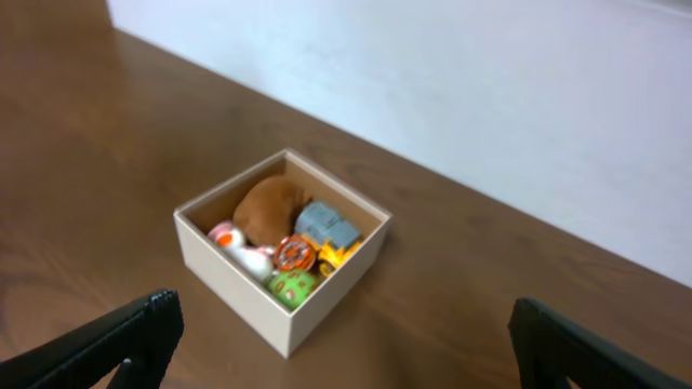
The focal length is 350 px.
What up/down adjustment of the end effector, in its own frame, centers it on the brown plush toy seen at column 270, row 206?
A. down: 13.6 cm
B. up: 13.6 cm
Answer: A
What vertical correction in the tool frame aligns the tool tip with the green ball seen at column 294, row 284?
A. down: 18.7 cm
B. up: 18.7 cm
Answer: A
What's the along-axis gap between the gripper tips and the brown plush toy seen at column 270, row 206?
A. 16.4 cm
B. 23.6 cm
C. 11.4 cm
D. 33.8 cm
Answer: D
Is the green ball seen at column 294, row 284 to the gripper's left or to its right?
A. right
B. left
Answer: B
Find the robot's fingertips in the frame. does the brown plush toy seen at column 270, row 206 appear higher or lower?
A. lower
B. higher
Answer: B
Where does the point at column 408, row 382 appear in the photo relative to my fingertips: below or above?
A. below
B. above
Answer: A
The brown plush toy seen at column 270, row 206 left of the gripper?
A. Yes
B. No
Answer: A
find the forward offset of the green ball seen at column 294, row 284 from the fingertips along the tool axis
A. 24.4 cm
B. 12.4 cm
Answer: A
